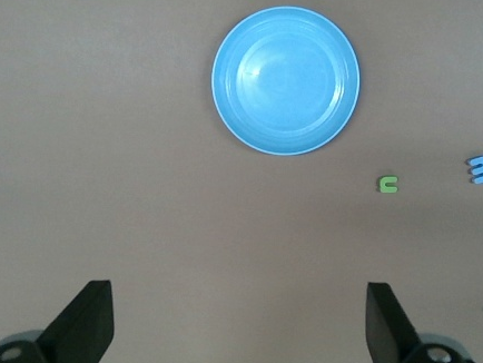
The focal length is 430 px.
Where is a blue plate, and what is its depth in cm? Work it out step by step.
Pixel: (286, 67)
Endpoints: (285, 7), (285, 154)
Span in pixels = 154 - 7 = 147 px
True span ≈ 19.8 cm
Distance from the camera = focal length × true span / span in pixels = 430 × 19.8 / 147 = 57.9 cm
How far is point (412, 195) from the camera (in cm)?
62.5
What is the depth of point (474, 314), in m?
0.645
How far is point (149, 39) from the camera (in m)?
0.605
